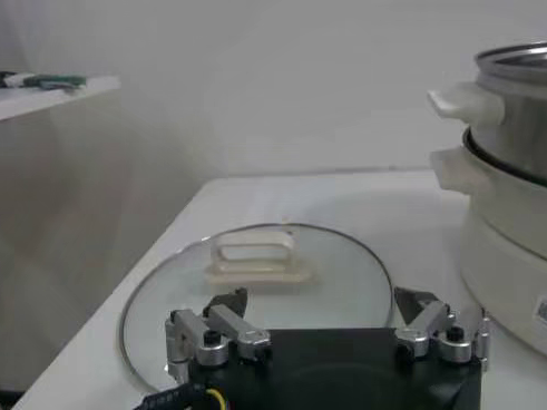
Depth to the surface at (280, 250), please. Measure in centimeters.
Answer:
37.5 cm.
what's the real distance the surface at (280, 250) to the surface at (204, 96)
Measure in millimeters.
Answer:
400 mm.
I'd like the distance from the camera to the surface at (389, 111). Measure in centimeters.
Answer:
62.7 cm.
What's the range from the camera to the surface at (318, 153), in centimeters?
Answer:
68.1 cm.
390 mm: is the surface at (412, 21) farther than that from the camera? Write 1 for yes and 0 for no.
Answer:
1
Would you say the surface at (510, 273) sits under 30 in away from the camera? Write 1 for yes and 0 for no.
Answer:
1
